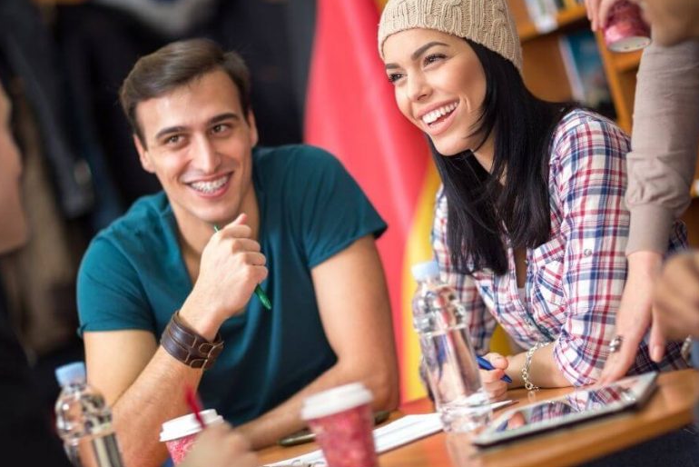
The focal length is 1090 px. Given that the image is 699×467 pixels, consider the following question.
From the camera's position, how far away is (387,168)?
3.64m

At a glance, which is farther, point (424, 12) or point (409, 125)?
point (409, 125)

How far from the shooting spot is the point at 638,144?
1796mm

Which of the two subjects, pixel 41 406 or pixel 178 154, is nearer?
pixel 41 406

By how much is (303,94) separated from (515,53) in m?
2.11

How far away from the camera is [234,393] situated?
2332mm

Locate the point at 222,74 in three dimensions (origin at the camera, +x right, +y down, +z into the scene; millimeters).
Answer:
(-283, -355, 2433)

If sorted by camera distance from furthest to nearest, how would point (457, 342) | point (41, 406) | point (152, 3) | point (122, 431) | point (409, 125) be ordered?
point (152, 3)
point (409, 125)
point (122, 431)
point (457, 342)
point (41, 406)

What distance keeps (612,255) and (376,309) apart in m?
0.64

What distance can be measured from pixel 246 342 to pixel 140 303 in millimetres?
238

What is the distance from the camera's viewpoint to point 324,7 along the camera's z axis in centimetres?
393

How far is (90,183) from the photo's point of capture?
419 cm

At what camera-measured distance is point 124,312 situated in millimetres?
2256

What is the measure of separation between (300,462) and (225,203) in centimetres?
82

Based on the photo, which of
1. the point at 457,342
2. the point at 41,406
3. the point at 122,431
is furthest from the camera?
the point at 122,431

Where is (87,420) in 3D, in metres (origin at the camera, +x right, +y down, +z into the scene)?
(-0.37, 0.26, 1.54)

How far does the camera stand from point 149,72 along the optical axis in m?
2.39

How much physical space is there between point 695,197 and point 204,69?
5.58 feet

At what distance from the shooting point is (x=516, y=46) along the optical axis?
214 centimetres

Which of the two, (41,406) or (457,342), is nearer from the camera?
(41,406)

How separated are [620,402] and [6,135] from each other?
2.74ft

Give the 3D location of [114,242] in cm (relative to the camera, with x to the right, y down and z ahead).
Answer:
(-51, 2, 235)

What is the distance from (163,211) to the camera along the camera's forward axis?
246cm
